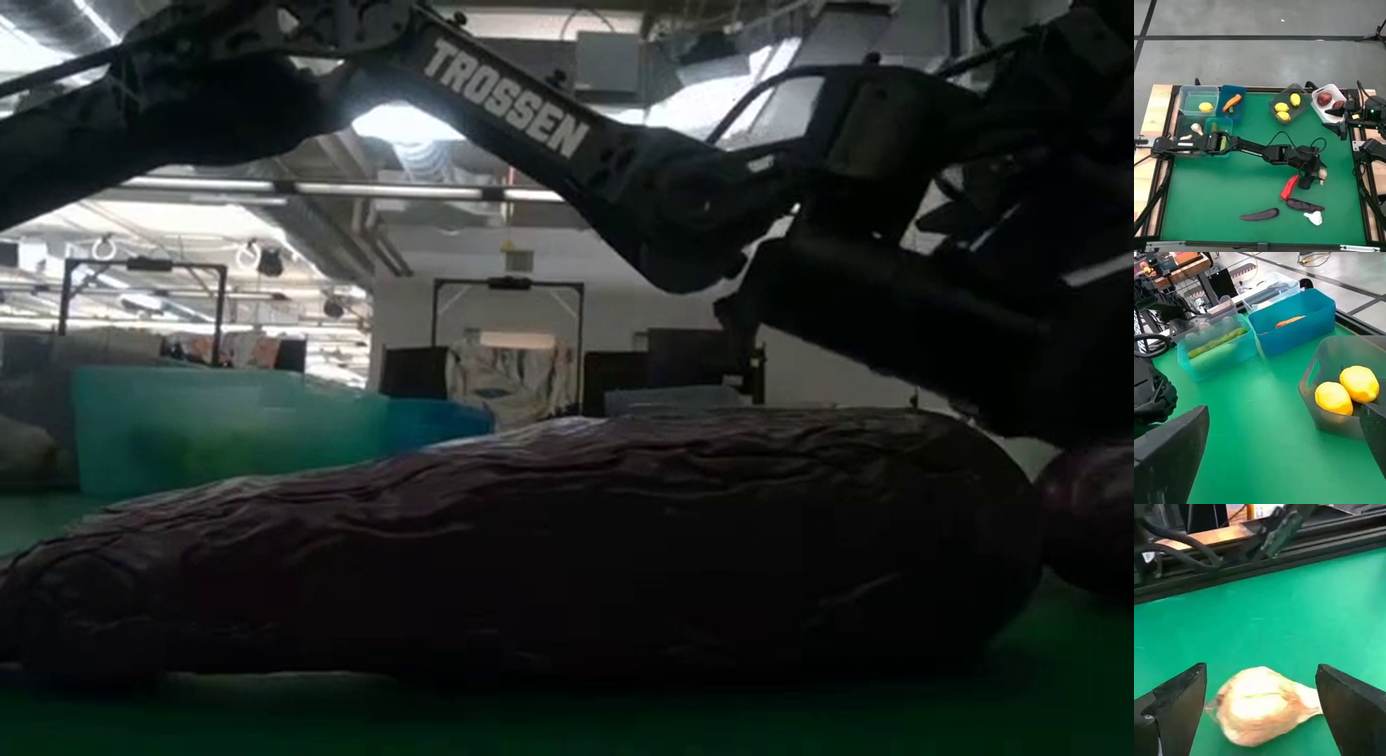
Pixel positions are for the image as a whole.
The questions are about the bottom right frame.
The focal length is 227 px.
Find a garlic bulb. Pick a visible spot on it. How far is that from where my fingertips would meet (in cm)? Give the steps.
Where the fingertips would meet: pixel (1264, 672), depth ≈ 11.0 cm
Garlic bulb: pixel (1258, 703), depth ≈ 10.6 cm
Forward = object depth − fingertip depth = 10.6 − 11.0 = -0.4 cm
Right of the fingertips ≈ -0.3 cm
Down from the fingertips ≈ 1.5 cm
Total distance = √(forward² + right² + down²) = √((-0.4)² + (-0.3)² + 1.5²) = 1.6 cm
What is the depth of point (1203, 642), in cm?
19.1
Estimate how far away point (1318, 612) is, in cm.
20.4
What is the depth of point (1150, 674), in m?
0.17
